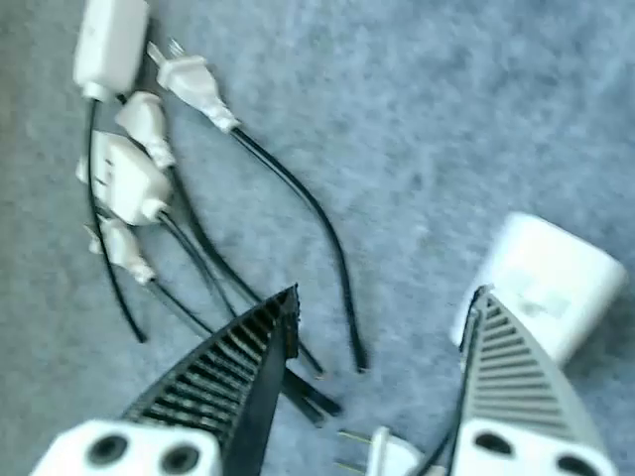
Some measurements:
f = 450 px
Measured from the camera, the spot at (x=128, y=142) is 9.3 inches away.
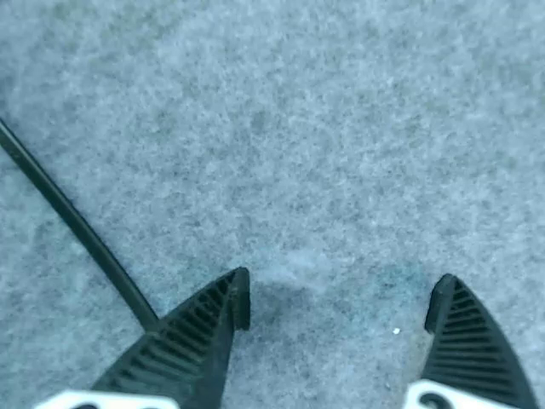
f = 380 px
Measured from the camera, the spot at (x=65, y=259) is 4.9 inches away.
